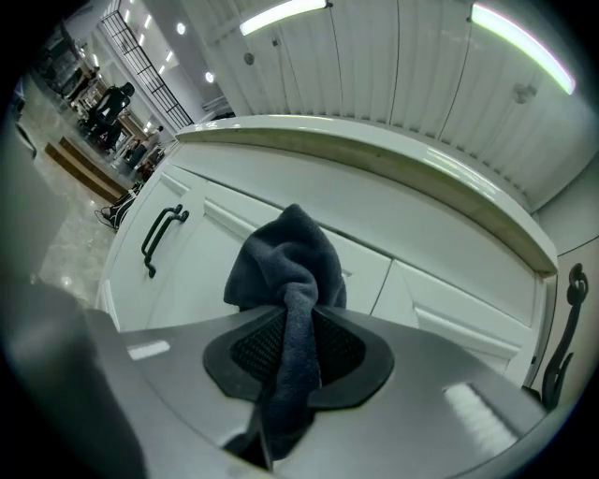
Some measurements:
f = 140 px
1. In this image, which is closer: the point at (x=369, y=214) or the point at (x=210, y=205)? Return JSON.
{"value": "point at (x=369, y=214)"}
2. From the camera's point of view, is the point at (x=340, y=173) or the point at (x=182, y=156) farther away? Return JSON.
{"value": "point at (x=182, y=156)"}
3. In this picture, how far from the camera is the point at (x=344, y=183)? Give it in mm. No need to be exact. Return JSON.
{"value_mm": 154}
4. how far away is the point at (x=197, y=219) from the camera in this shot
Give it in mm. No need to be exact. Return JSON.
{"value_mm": 177}
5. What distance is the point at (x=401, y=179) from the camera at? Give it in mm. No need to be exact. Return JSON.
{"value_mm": 138}
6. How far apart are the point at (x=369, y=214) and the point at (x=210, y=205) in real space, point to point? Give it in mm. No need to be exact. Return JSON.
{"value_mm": 208}
